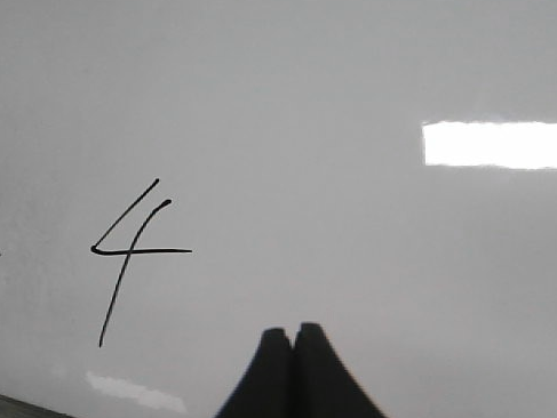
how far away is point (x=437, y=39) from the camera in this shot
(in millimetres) 350
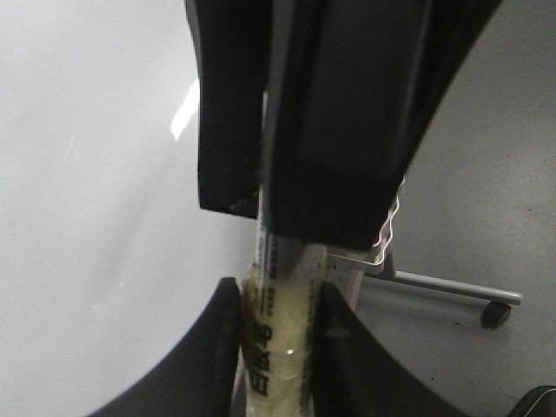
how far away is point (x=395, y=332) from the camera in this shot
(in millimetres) 1026
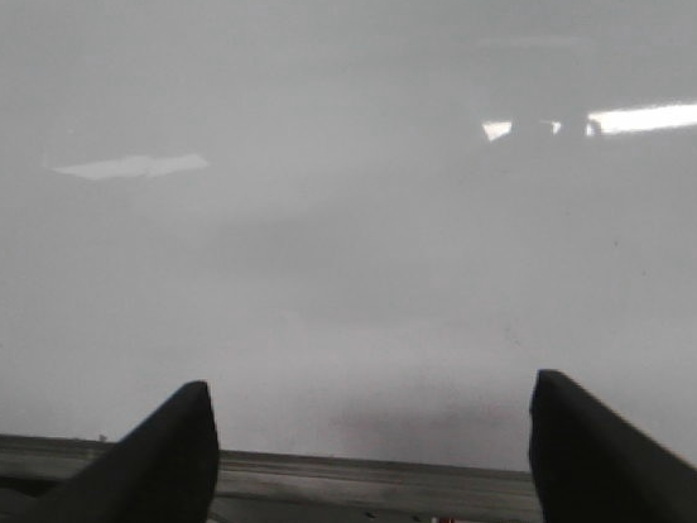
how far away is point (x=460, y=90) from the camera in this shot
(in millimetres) 203
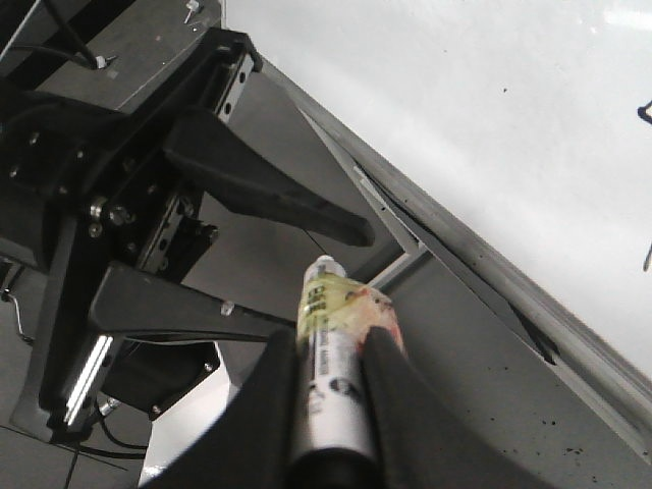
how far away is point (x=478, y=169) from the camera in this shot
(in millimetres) 306
